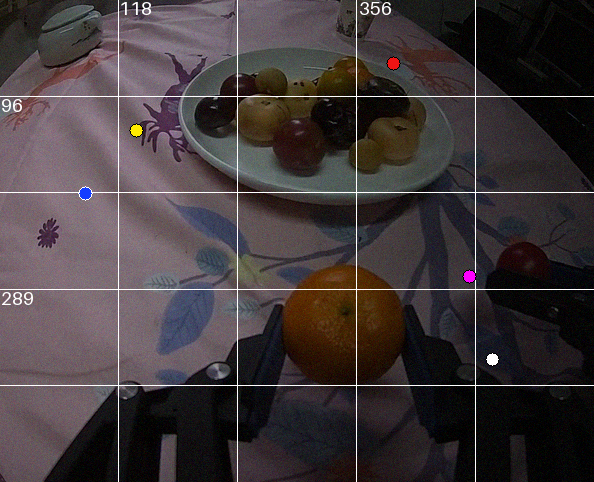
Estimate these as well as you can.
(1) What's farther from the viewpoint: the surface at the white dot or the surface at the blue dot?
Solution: the surface at the blue dot
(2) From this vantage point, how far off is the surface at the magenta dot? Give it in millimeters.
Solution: approx. 207 mm
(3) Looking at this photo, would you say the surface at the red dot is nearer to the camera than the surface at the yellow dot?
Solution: no
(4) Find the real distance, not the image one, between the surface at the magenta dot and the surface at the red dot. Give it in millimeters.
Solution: approx. 353 mm
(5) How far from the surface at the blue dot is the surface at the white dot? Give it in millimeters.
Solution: approx. 332 mm
